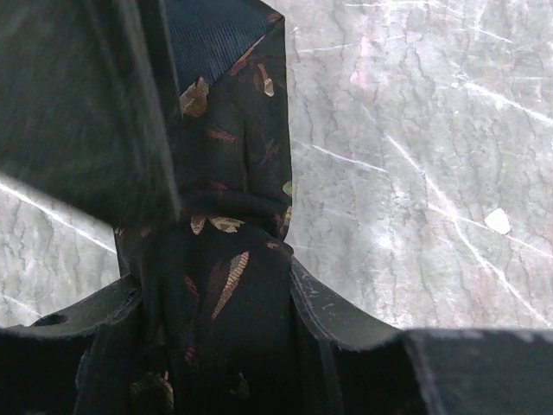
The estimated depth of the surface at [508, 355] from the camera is 1.3 inches.
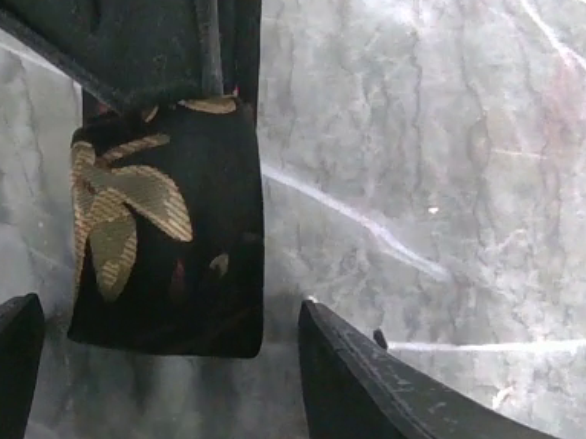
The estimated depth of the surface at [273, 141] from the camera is 6.3 inches.
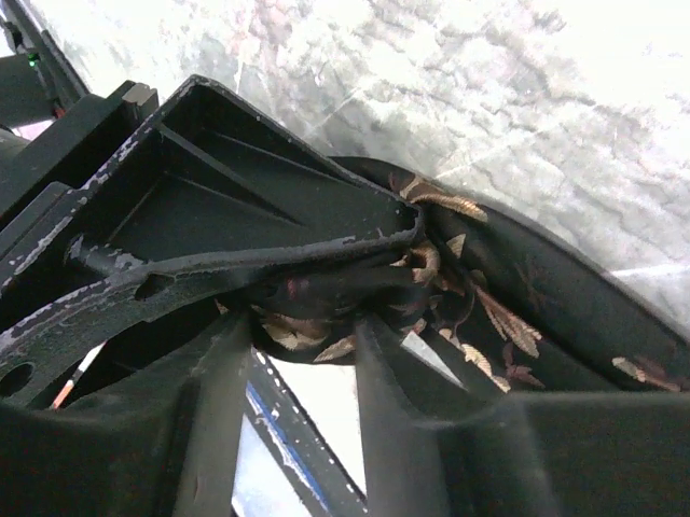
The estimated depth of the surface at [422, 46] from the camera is 5.0 inches.
